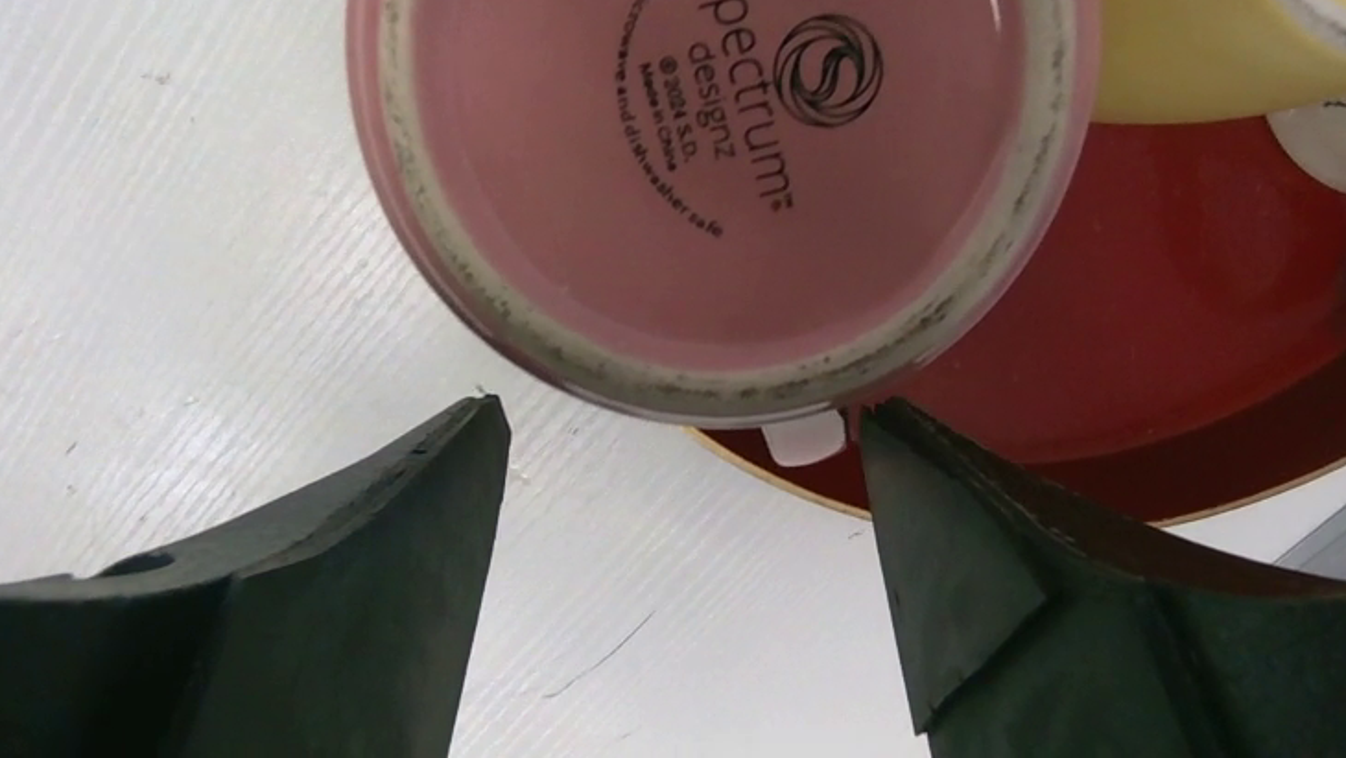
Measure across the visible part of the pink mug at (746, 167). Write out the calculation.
Actual size ~ 9.4 cm
Edges: (369, 167), (1070, 167)
Size in the image = 1070 - 369 = 701 px
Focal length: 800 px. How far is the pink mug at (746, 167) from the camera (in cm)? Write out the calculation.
Distance from the camera = focal length * actual size / size in the image = 800 * 9.4 / 701 = 10.7 cm
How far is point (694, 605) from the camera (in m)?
0.25
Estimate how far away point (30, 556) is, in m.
0.24
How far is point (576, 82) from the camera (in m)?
0.10
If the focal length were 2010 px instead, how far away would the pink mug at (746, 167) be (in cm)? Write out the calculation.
Distance from the camera = focal length * actual size / size in the image = 2010 * 9.4 / 701 = 27.0 cm
